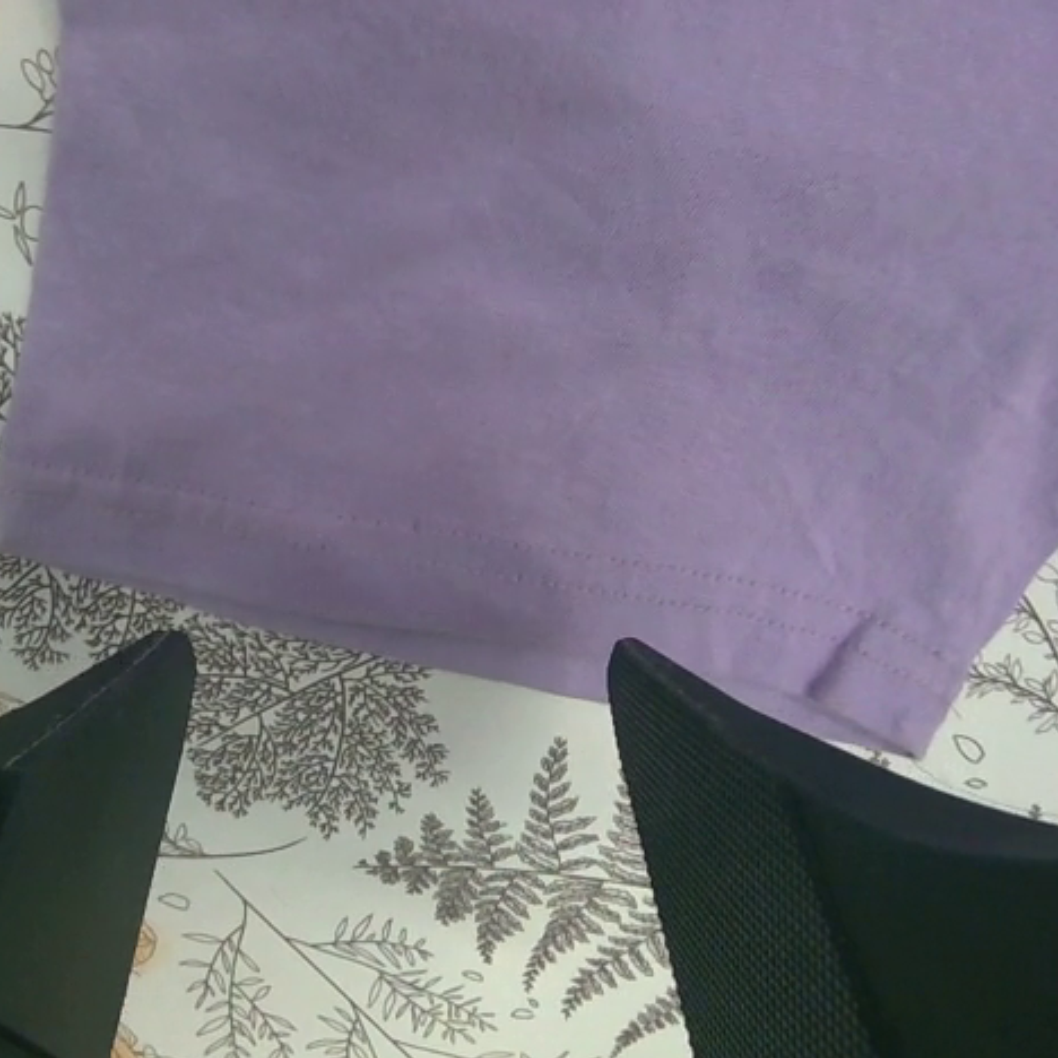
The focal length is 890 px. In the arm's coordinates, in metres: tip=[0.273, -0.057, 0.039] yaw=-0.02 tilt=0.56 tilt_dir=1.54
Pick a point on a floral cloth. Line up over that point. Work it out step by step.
Floral cloth: pixel (401, 894)
Going straight down, the gripper lands at: (393, 603)
Error right in the image ≈ 0.001 m
Error up in the image ≈ -0.072 m
Image right, in the arm's axes = (cos(yaw), sin(yaw)) = (cos(-0.02), sin(-0.02)) = (1.000, -0.020)
Image up, in the arm's axes = (-sin(yaw), cos(yaw)) = (0.020, 1.000)
Move = error right × image right + error up × image up = 0.001 × (1.000, -0.020) + (-0.072) × (0.020, 1.000) = (0.000, -0.072) m
Goal = tip + move = (0.273, -0.057) + (0.000, -0.072) = (0.273, -0.129) m
Distance to move = √(0.000² + (-0.072)²) = 0.072 m
Lined up to begin with (within 0.02 m)? 0.072 ≥ 0.02, so no
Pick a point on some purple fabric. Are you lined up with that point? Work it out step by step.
Purple fabric: pixel (480, 337)
Going straight down, the gripper lands at: (393, 603)
Error right in the image ≈ 0.015 m
Error up in the image ≈ 0.050 m
Image right, in the arm's axes = (cos(yaw), sin(yaw)) = (cos(-0.02), sin(-0.02)) = (1.000, -0.020)
Image up, in the arm's axes = (-sin(yaw), cos(yaw)) = (0.020, 1.000)
Move = error right × image right + error up × image up = 0.015 × (1.000, -0.020) + 0.050 × (0.020, 1.000) = (0.016, 0.050) m
Goal = tip + move = (0.273, -0.057) + (0.016, 0.050) = (0.289, -0.007) m
Distance to move = √(0.016² + 0.050²) = 0.052 m
Lined up (within 0.02 m)? 0.052 ≥ 0.02, so no
